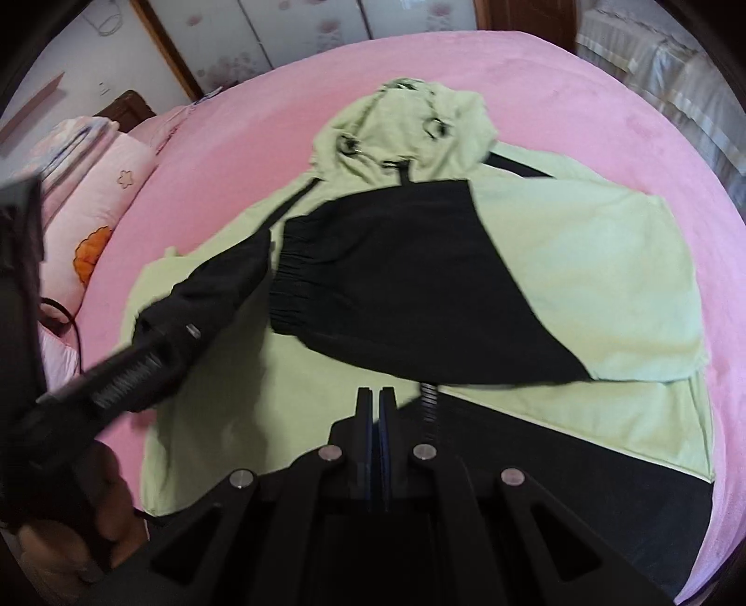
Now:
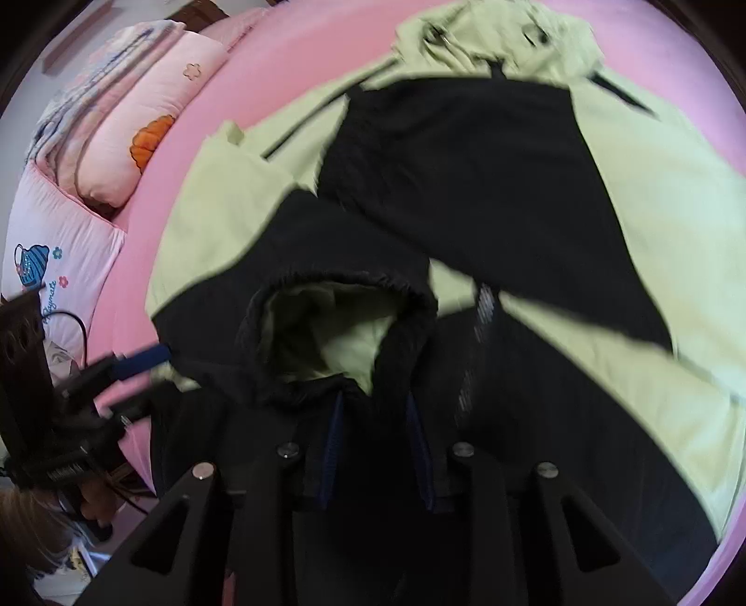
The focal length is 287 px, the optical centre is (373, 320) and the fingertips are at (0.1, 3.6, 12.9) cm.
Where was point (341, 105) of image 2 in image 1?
[277, 234]
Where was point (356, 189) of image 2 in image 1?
[306, 322]
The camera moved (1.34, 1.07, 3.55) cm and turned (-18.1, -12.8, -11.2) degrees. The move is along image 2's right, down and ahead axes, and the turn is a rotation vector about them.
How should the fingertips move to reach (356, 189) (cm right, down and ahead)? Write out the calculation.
In image 1: (306, 322)
Lens distortion: too large to triangulate
Estimated depth ≈ 17.2 cm
Right of the camera ≈ -1.1 cm
Down from the camera ≈ -8.6 cm
From the fingertips = (right, down, depth) − fingertips = (-1.1, -8.6, 17.2) − (0.1, 3.6, 12.9) = (-1.2, -12.2, 4.3) cm
Between the fingers? no
